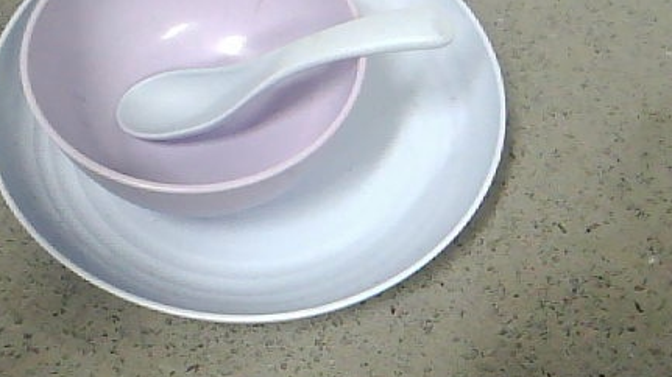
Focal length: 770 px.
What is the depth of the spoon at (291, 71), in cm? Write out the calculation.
True span ≈ 15.4 cm
Endpoints: (116, 120), (452, 27)
Span in the image = √((452 - 116)² + (120 - 27)²) = 349 px
Distance from the camera = focal length · true span / span in the image = 770 · 15.4 / 349 = 34.0 cm
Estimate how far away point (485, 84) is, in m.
0.348
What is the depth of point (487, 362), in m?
0.314
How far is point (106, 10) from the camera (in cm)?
34.1
